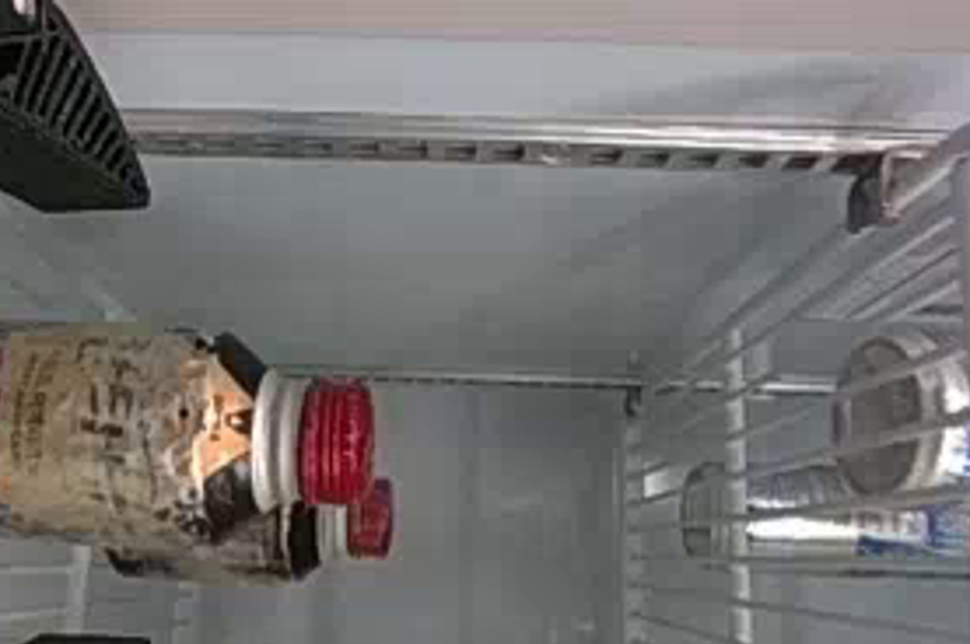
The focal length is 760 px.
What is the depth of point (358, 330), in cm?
40.7
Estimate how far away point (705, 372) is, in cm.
34.3
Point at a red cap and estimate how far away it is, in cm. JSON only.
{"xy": [337, 428], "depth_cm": 21.2}
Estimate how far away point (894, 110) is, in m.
0.200
